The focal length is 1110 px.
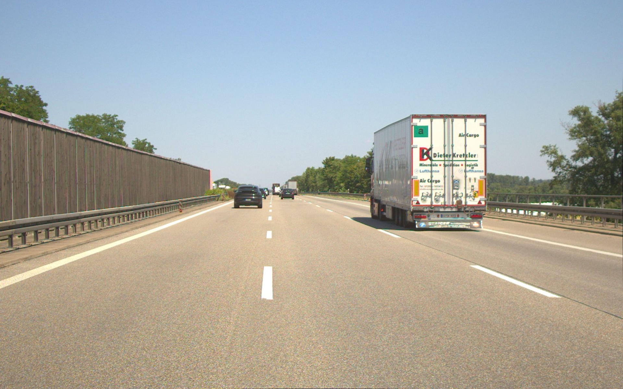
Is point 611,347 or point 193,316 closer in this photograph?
point 611,347

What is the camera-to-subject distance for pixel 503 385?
8380 millimetres

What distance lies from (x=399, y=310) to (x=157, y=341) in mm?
3702

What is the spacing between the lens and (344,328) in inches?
461

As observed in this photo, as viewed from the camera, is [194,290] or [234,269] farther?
[234,269]

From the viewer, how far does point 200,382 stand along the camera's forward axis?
8.51 meters

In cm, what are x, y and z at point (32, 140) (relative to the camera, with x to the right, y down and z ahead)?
(-770, -138, 3092)

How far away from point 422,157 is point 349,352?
27471 mm

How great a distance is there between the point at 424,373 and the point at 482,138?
28.5 metres

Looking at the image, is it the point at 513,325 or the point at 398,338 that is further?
the point at 513,325

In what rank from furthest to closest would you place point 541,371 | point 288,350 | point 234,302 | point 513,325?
1. point 234,302
2. point 513,325
3. point 288,350
4. point 541,371

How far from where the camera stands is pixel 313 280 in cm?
1743

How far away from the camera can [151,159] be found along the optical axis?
2332 inches

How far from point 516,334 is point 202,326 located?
3275 mm

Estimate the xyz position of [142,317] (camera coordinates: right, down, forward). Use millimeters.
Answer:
(-1889, 1430, 12562)

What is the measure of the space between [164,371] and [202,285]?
296 inches

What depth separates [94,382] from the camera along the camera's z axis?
8.47 m

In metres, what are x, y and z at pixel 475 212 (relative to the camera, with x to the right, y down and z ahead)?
(5.50, 0.73, 36.91)

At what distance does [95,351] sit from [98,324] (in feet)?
6.32

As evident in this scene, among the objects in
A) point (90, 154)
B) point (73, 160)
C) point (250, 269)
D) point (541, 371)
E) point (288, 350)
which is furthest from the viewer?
point (90, 154)

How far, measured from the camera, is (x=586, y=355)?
32.2 ft

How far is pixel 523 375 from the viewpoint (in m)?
8.76

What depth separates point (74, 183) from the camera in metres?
37.2
